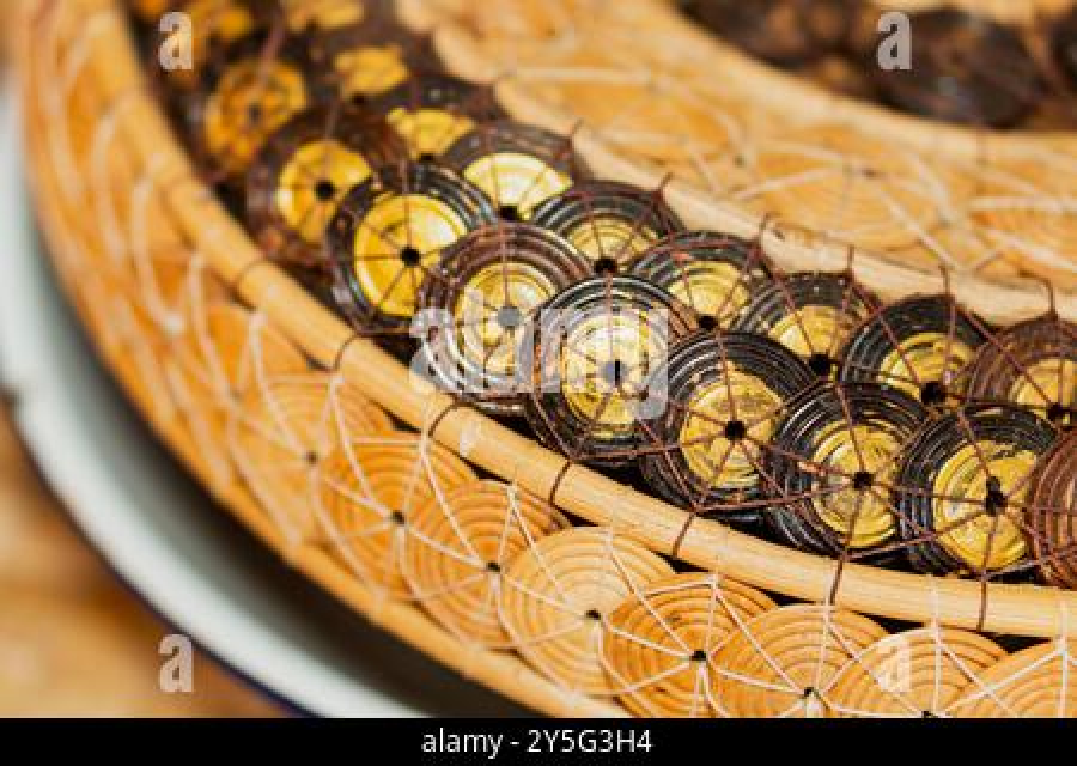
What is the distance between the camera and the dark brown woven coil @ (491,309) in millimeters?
From the lens, the dark brown woven coil @ (491,309) is about 361 millimeters away.

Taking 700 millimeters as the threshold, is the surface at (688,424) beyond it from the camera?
No.

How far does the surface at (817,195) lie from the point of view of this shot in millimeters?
Relative to the camera, the surface at (817,195) sits at a depth of 382 millimeters.

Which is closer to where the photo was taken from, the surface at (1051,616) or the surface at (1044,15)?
Of the surface at (1051,616) and the surface at (1044,15), nearest the camera position is the surface at (1051,616).

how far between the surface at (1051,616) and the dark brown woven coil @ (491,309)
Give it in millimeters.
The straight-line distance between the surface at (1051,616) and the dark brown woven coil @ (491,309) is 95 millimeters.

